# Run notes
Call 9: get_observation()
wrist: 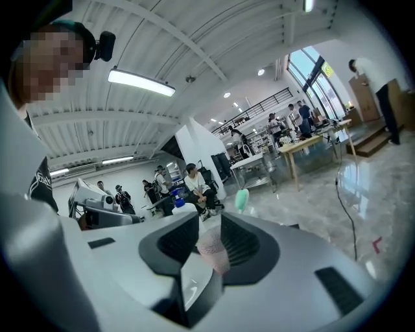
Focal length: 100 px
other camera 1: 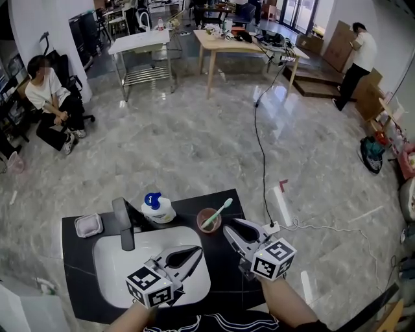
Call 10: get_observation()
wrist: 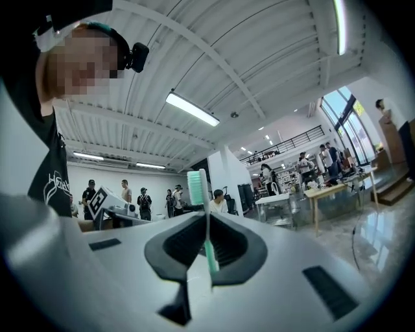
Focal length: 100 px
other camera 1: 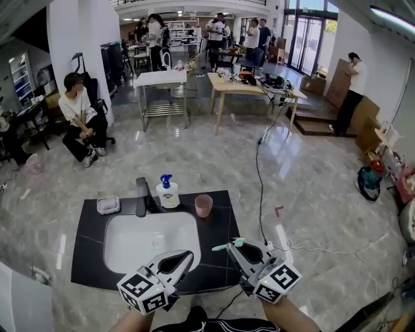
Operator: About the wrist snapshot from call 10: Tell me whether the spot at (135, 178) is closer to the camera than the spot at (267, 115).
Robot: no
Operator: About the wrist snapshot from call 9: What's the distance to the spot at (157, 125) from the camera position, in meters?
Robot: The image puts the spot at (157, 125) at a depth of 2.70m.
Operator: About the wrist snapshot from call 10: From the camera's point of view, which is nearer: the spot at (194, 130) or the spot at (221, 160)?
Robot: Of the spot at (194, 130) and the spot at (221, 160), the lower depth value goes to the spot at (194, 130).
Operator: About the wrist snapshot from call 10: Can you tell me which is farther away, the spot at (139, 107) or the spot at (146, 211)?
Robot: For the spot at (139, 107) versus the spot at (146, 211), the deeper object is the spot at (146, 211).
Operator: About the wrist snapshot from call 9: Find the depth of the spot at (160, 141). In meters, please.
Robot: From the lens, the spot at (160, 141) is about 3.38m away.
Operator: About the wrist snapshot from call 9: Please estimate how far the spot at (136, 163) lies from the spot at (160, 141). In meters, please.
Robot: The vector from the spot at (136, 163) to the spot at (160, 141) has a length of 1.58m.
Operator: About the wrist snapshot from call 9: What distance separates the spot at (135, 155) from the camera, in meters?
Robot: By my estimate, the spot at (135, 155) is 3.09m from the camera.
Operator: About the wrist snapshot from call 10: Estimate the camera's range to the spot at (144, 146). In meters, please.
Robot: Relative to the camera, the spot at (144, 146) sits at a depth of 2.71m.
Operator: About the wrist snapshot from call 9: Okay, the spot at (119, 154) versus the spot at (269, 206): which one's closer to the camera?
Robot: Comparing the spot at (119, 154) with the spot at (269, 206), the nearer to the camera is the spot at (269, 206).
